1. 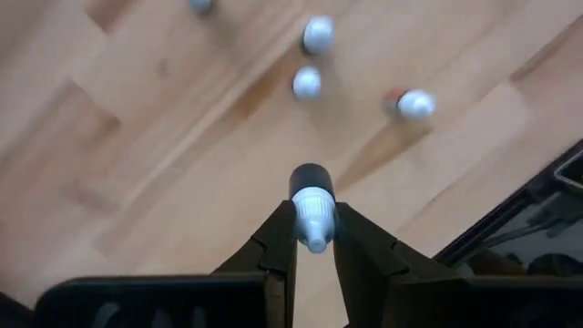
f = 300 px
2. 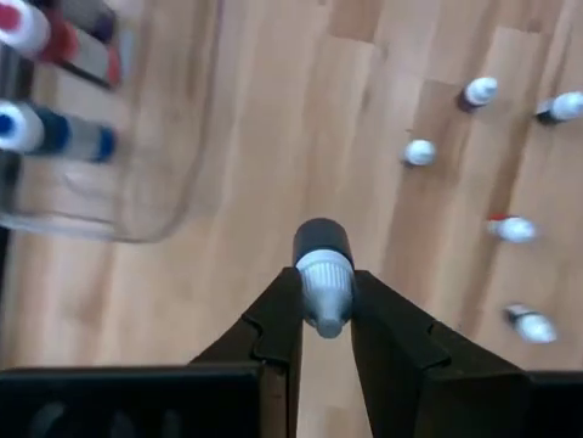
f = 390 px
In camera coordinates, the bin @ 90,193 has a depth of 34 centimetres.
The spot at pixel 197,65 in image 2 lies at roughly 32 centimetres from the camera.
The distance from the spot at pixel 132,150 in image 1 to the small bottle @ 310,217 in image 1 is 18 centimetres.
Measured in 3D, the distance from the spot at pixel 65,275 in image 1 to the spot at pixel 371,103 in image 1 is 30 centimetres.
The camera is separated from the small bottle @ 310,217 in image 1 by 10 centimetres.
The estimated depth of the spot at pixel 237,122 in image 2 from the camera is 32 centimetres.
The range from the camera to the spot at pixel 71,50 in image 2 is 27 centimetres.
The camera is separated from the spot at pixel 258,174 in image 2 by 33 centimetres.
